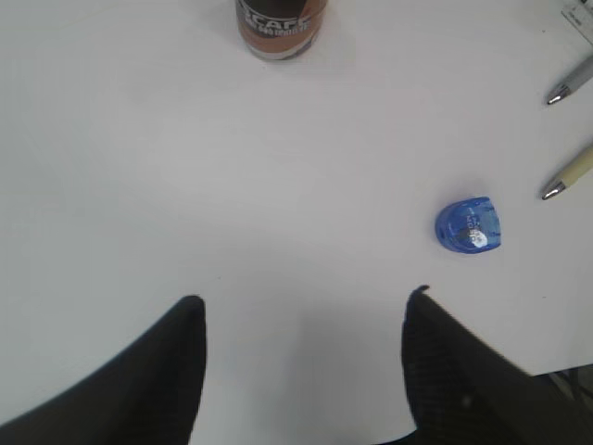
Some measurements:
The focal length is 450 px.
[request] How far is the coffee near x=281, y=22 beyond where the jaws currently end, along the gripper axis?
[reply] 6.9 in.
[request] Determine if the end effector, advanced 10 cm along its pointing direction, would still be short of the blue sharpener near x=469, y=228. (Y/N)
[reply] Y.
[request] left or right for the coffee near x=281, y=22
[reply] Left.
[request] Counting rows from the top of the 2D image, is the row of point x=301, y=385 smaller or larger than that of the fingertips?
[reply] Larger.
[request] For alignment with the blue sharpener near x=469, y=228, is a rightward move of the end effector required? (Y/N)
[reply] Y.
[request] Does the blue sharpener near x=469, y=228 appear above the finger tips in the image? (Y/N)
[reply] Y.
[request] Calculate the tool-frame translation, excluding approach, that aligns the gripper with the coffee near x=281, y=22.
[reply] Left: 0.5 in, up: 3.0 in.
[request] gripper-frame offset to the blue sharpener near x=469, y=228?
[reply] Right: 4.4 in, down: 2.0 in, forward: 7.1 in.
